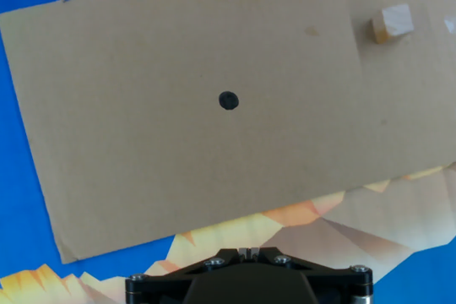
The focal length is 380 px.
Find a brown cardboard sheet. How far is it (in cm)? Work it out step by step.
Location: (360, 112)
Edges: (29, 139), (448, 30)
Span in pixels = sqrt((448 - 29)^2 + (139 - 30)^2) = 433 px
Physical span: about 49.6 cm
Distance from the camera = focal length * physical span / span in pixels = 380 * 49.6 / 433 = 43.5 cm
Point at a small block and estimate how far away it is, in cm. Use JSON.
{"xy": [392, 20], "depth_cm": 41.0}
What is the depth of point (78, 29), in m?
0.43
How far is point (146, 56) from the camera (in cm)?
43.6
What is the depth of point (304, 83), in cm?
44.1
